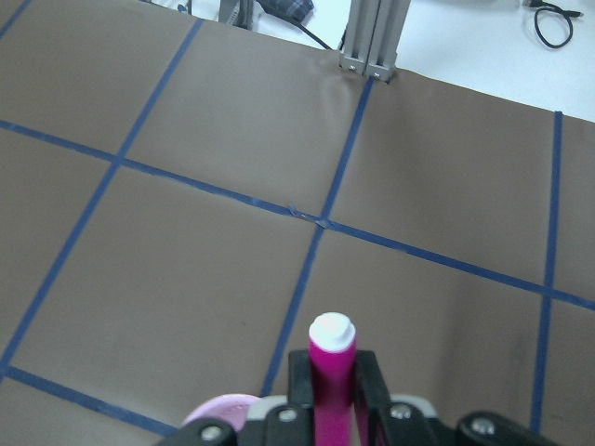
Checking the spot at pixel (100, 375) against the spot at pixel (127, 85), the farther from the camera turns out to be the spot at pixel (127, 85).
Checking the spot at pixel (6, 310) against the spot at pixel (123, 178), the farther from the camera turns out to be the spot at pixel (123, 178).
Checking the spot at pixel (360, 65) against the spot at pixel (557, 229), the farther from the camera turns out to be the spot at pixel (360, 65).
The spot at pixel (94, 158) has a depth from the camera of 52cm.
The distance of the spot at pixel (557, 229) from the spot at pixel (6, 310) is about 59cm.
